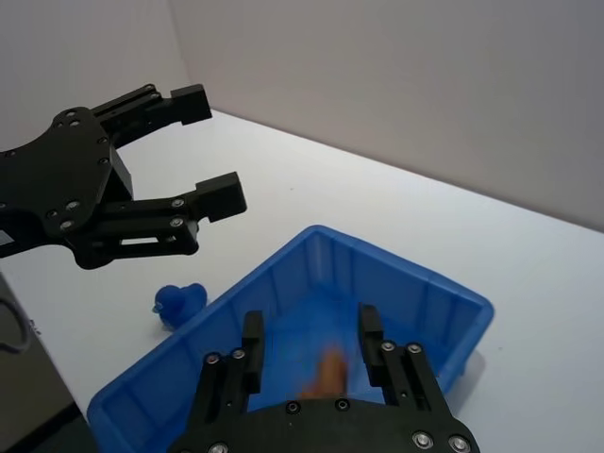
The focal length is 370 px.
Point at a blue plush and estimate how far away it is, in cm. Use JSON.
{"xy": [177, 304], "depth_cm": 35.1}
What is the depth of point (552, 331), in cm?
33.0
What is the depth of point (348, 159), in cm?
59.9
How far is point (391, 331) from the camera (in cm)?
34.3
